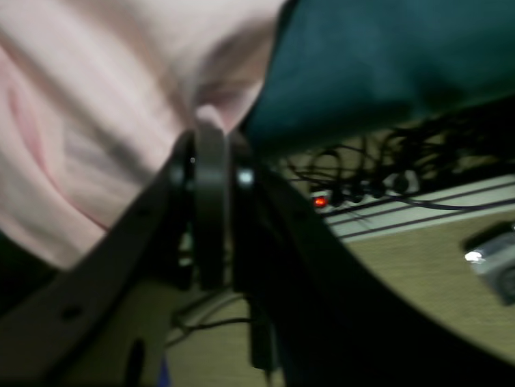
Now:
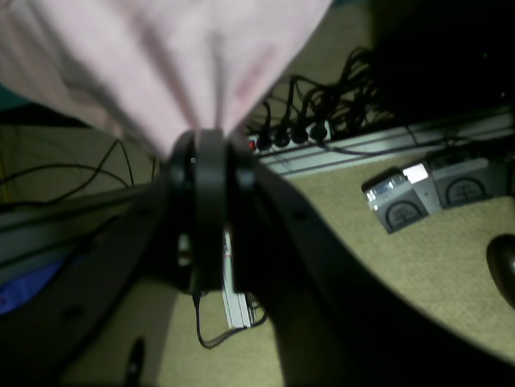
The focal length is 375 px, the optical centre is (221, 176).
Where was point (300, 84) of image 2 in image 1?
[376, 131]
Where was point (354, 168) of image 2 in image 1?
[450, 224]
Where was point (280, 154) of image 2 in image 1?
[355, 211]
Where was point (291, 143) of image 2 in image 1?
[368, 197]
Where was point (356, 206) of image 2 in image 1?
[456, 269]
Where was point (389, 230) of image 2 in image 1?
[506, 301]
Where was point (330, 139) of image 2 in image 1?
[417, 192]
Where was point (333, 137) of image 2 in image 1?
[421, 189]
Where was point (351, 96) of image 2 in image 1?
[439, 140]
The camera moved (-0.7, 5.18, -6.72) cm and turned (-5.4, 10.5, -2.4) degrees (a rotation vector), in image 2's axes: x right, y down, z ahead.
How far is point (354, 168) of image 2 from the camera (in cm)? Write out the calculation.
In image 1: (450, 224)
Lens distortion: small
Corrected for the turn = (450, 224) rotated by (5.4, -10.5, 2.4) degrees = (362, 193)
Shift in y = 193 - 168 = 25 px
Pixels from centre = 193 - 176 = 17 px
Depth = (focal length * move down - pixels from centre * move ahead) / shift = (375 * 5.18 - 17 * (-6.72)) / 25 = (1942.5 - (-114.24)) / 25 = 2056.74 / 25 = 82.3 cm
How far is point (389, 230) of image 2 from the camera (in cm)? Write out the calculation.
In image 1: (506, 301)
Lens distortion: small
Corrected for the turn = (506, 301) rotated by (5.4, -10.5, 2.4) degrees = (401, 261)
Shift in y = 261 - 230 = 31 px
Pixels from centre = 261 - 176 = 85 px
Depth = (focal length * move down - pixels from centre * move ahead) / shift = (375 * 5.18 - 85 * (-6.72)) / 31 = (1942.5 - (-571.2)) / 31 = 2513.7 / 31 = 81.1 cm
